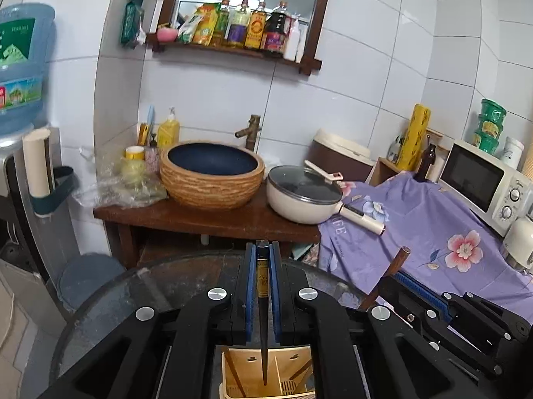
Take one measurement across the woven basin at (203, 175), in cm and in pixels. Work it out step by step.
True size: about 34.1 cm
Opposite edges: (160, 168), (260, 184)
Apparent size = sqrt((260 - 160)^2 + (184 - 168)^2) = 101 px
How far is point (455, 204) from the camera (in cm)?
74.0
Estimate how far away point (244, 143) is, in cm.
107.2
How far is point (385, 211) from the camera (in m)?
0.816
